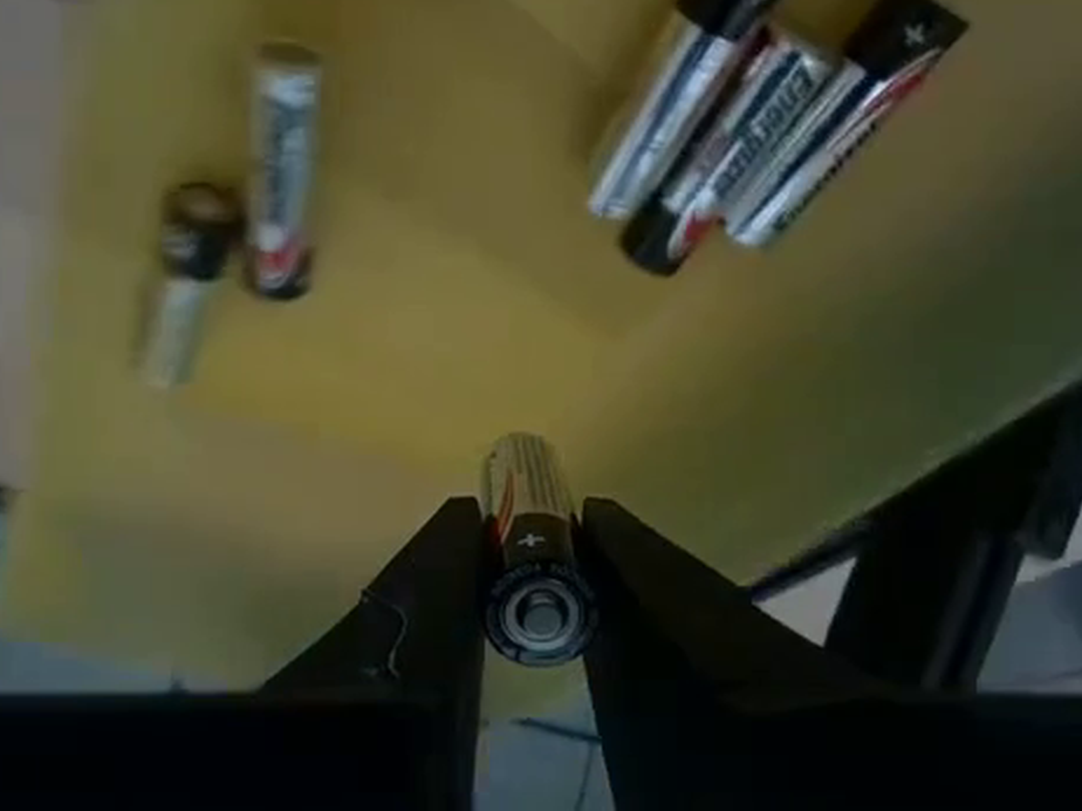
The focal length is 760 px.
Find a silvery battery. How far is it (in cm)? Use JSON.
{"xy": [289, 73], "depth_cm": 12.6}
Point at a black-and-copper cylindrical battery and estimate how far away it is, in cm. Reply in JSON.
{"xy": [537, 603], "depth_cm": 8.2}
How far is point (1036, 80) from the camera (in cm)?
13.8
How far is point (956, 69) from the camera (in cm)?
13.6
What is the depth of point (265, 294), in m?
0.17
